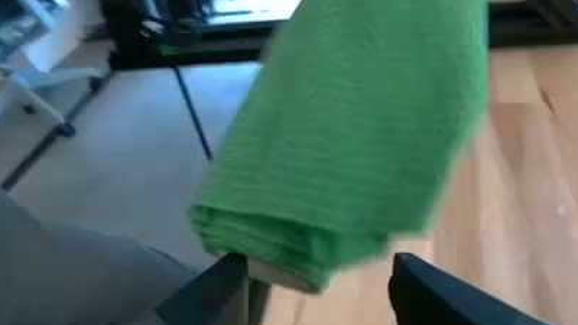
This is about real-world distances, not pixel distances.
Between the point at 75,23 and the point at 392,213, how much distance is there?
3120mm

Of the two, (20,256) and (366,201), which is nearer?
(366,201)

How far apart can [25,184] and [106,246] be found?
5.268 feet

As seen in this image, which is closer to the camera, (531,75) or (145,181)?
(531,75)

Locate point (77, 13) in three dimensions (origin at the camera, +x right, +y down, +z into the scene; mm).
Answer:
(-1271, -890, 2825)

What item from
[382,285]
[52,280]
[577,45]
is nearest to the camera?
[382,285]

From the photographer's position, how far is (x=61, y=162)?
6.130 feet

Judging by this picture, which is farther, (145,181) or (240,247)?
(145,181)

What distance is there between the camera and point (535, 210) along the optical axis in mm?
305

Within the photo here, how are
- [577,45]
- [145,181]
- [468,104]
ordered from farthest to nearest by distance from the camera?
[145,181], [577,45], [468,104]

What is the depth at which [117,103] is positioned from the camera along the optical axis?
219.8 cm

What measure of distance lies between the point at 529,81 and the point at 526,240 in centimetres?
19.0

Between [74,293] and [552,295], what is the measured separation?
0.364 metres

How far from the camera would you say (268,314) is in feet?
0.899

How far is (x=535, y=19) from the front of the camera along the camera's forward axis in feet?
1.520

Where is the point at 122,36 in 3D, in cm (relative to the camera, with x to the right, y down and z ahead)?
(-19.9, -14.9, 56.3)

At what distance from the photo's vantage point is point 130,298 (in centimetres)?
40.6

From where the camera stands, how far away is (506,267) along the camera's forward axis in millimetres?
274

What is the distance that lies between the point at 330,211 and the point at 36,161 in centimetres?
209.7

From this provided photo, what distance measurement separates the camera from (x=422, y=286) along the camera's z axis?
0.282ft

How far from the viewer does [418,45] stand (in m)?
0.102

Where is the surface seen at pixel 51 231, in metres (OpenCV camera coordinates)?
(-0.220, 0.064, 0.424)

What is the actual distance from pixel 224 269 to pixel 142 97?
2.232 m
